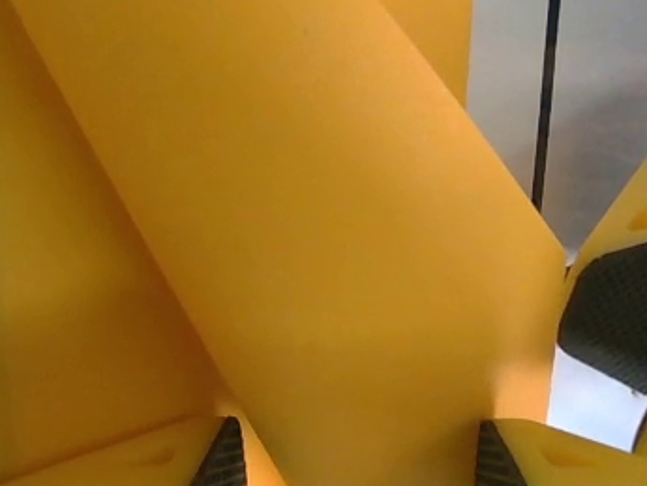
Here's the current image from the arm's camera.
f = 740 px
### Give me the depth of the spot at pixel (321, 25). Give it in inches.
Somewhere near 2.8 inches.

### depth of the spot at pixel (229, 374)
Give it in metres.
I'd say 0.086 metres.

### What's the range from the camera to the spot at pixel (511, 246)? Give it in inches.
About 3.6 inches from the camera.

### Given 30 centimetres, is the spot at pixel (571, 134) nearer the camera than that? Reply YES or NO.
YES

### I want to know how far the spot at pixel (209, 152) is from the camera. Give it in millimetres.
72 millimetres, roughly.

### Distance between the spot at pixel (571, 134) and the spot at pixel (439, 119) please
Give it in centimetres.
7.0 centimetres

